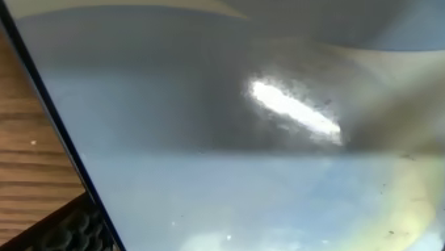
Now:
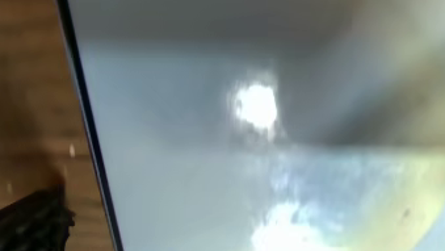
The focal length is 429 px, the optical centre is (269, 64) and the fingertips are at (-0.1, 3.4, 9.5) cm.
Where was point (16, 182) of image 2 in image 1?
[40, 139]
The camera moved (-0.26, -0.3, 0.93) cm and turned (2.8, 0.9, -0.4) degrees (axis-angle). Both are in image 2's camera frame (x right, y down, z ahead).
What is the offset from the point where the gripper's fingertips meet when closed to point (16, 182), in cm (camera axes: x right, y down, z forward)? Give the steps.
In image 1: (40, 139)
Lens distortion: small
With the camera's turn undone = (40, 139) rotated by (-2.8, -0.9, 0.4) degrees = (28, 160)
Shift in y = 160 - 182 = -22 px
Pixels from centre = 160 - 64 = 96 px
Depth = (focal length * move down - pixels from centre * move ahead) / shift = (429 * (-0.3) - 96 * 0.93) / (-22) = (-128.7 - 89.28) / (-22) = -217.98 / (-22) = 9.9 cm
Right of the camera = (x - centre x) * depth / focal length = (16 - 269) * 9.9 / 429 = -5.8 cm
Down from the camera = (y - centre y) * depth / focal length = (182 - 64) * 9.9 / 429 = 2.7 cm
Offset = (right, down, depth) - fingertips = (-5.8, 2.7, 9.9) - (-0.1, 3.4, 9.5) = (-5.7, -0.7, 0.4) cm
Between the fingers? no
